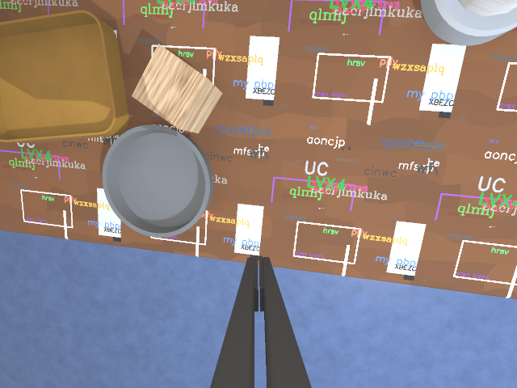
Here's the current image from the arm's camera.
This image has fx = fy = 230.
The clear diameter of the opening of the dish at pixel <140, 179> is 109mm.
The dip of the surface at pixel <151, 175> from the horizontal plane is 0°.
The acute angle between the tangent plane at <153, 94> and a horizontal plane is 0°.
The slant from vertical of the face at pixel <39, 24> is 0°.
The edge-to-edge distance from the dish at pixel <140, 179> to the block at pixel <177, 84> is 7mm.
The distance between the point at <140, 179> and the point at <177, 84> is 119mm.
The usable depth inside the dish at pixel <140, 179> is 16mm.
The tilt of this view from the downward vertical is 12°.
